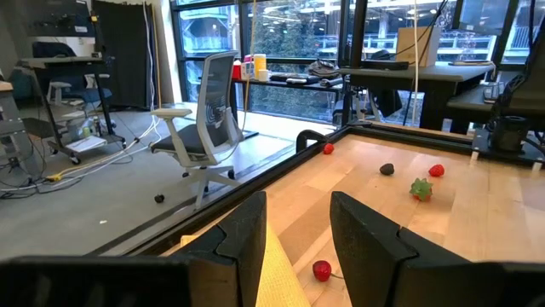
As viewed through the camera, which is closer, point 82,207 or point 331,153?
point 331,153

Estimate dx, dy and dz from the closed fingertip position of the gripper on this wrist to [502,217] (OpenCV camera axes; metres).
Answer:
(0.345, 0.078, 0.314)

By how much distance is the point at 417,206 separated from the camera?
0.46 meters

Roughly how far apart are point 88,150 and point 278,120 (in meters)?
2.44

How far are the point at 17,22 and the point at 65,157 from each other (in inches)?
57.57

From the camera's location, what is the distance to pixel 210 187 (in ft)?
7.44

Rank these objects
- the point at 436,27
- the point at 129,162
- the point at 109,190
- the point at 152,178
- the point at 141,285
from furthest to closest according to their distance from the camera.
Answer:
the point at 129,162 > the point at 152,178 > the point at 109,190 > the point at 436,27 > the point at 141,285

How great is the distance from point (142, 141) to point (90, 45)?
1194 mm

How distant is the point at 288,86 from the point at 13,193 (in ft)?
7.82

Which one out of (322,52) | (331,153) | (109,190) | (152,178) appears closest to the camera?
(331,153)

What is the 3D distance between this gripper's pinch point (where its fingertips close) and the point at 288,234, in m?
0.30

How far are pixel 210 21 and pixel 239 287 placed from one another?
15.461 feet

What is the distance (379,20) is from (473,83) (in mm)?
2558

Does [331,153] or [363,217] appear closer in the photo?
[363,217]

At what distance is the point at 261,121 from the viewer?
4.10 m

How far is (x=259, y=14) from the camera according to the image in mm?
3818

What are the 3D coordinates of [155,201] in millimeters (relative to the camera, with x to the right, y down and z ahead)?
(-908, 348, 2081)

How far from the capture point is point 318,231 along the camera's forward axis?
0.40 metres

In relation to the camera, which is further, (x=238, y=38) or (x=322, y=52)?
(x=238, y=38)

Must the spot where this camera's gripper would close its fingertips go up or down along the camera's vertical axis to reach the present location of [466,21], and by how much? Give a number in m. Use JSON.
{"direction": "up", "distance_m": 0.426}

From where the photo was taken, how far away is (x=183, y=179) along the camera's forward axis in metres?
2.42

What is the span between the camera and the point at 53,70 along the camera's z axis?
259.8 centimetres

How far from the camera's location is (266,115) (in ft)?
13.86

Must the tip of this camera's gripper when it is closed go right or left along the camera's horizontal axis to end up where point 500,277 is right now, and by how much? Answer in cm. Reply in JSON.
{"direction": "right", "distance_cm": 1.9}

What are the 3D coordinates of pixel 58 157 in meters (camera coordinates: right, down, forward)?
(-2.298, 0.017, 2.885)

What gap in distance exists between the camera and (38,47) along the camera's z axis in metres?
2.77

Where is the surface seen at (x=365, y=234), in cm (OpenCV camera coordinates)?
(2.4, 2.1, 7.2)
